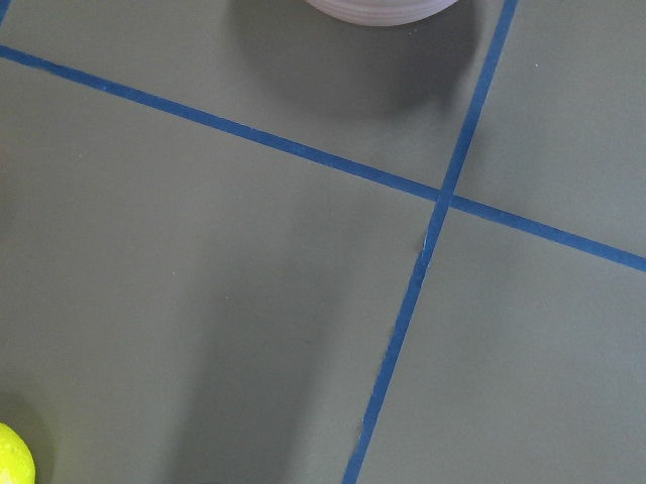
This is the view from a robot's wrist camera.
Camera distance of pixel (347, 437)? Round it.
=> 35 centimeters
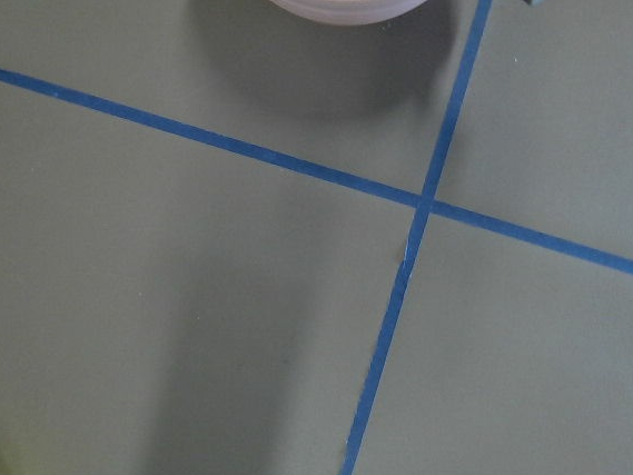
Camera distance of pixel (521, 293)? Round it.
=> 37 centimeters
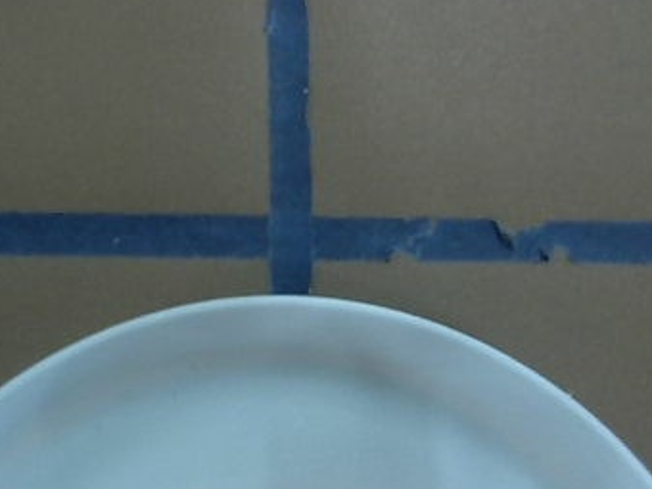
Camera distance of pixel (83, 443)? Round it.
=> 18 centimeters
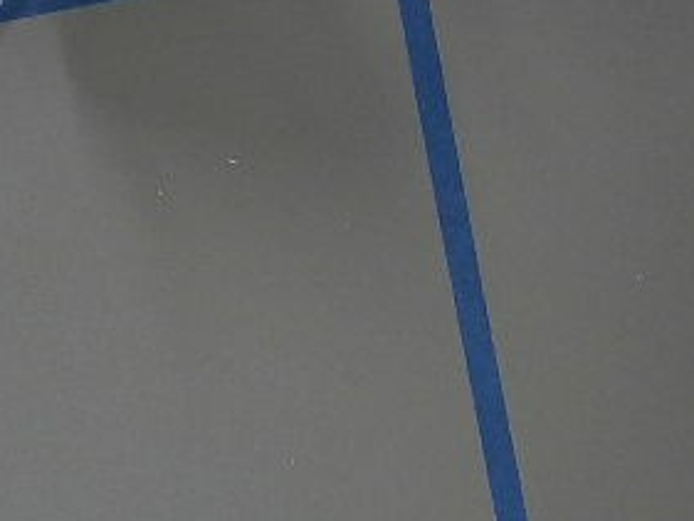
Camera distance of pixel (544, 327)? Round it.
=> 37 centimeters
